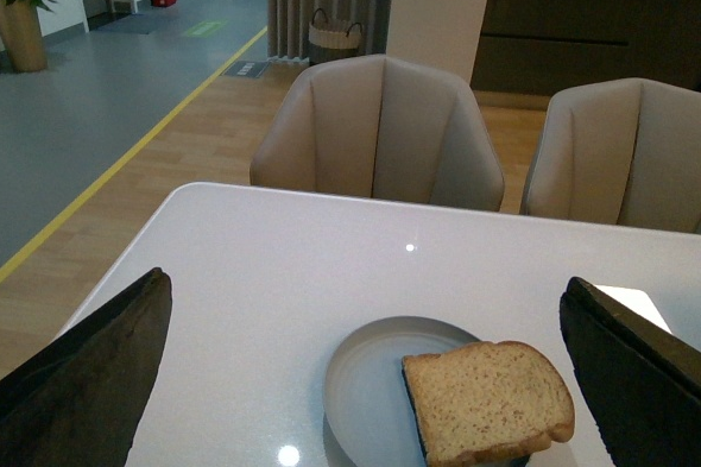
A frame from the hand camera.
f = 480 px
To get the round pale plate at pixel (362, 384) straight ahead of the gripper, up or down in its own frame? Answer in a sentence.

In the gripper's frame, the vertical direction toward the round pale plate at pixel (362, 384) is down.

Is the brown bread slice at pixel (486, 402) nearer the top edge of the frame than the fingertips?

No.

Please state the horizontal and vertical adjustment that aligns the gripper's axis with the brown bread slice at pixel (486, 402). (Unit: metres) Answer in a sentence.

The alignment correction needed for the brown bread slice at pixel (486, 402) in the tool frame is 0.145 metres right and 0.319 metres down.

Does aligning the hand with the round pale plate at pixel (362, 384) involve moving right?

Yes.

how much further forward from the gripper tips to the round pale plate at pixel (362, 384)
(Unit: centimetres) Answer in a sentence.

Only counting the approach direction, the round pale plate at pixel (362, 384) is forward of the fingertip plane by 24.1 centimetres.

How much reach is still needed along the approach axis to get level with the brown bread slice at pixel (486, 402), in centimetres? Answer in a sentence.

The forward offset of the brown bread slice at pixel (486, 402) from the gripper's fingertips along the approach axis is 20.0 centimetres.

